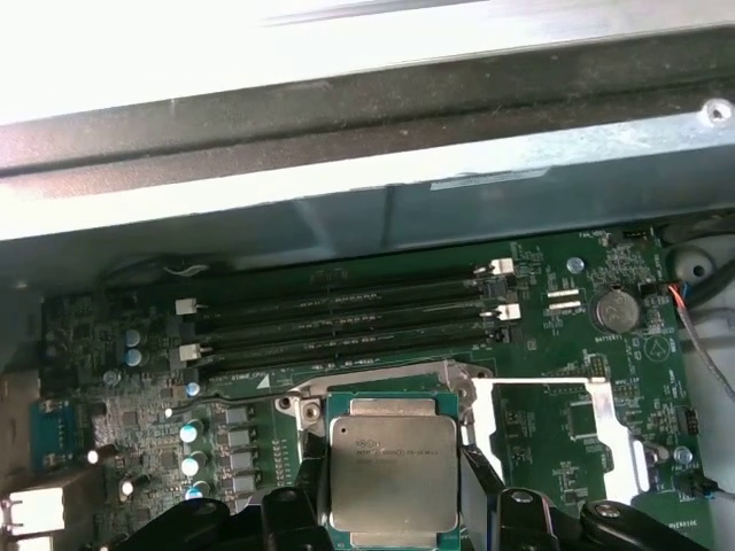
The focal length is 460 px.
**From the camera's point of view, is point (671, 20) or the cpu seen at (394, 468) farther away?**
point (671, 20)

